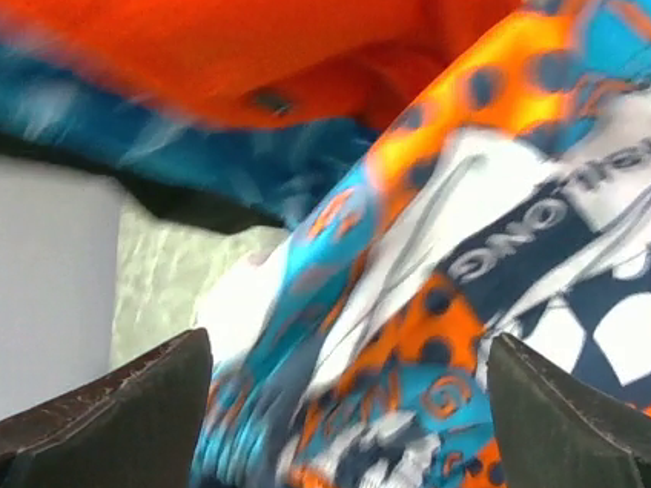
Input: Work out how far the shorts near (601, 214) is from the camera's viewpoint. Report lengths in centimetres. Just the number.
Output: 18.3
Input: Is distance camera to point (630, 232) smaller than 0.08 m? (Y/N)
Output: N
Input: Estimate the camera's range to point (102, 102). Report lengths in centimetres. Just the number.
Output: 33.8
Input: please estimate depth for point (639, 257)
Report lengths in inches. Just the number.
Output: 7.2
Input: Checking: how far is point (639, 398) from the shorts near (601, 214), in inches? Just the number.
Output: 2.4
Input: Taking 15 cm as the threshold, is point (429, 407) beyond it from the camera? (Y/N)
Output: Y
